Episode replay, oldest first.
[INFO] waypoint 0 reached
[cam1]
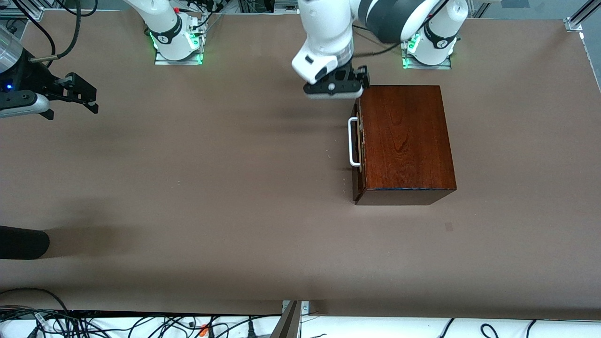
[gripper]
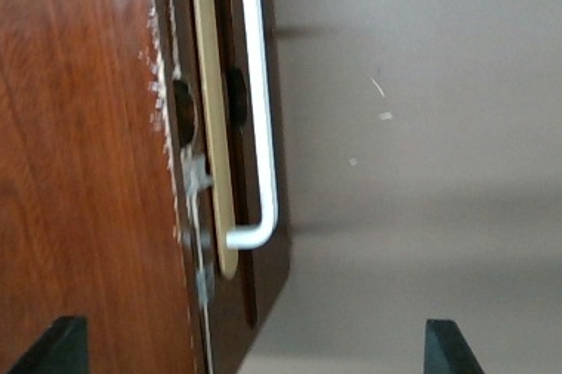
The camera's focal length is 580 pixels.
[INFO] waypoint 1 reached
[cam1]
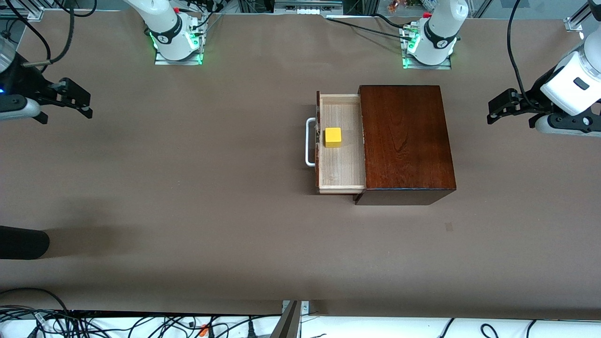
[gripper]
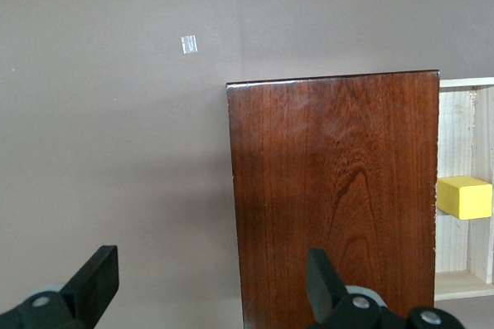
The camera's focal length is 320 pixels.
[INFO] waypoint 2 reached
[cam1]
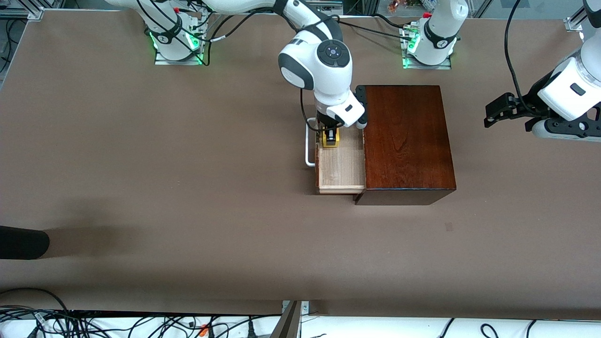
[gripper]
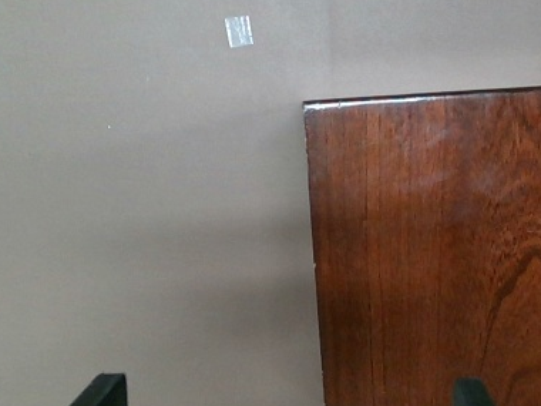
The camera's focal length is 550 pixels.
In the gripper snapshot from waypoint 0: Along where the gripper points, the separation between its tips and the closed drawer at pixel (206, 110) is 16.4 cm.
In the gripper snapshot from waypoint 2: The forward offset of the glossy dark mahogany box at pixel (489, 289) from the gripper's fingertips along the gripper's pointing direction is 22.6 cm.
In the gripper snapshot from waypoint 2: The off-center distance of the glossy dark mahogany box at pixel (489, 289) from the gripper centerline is 12.6 cm to the right.
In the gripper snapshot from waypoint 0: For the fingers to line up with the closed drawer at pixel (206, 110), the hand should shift 4.0 cm to the left.
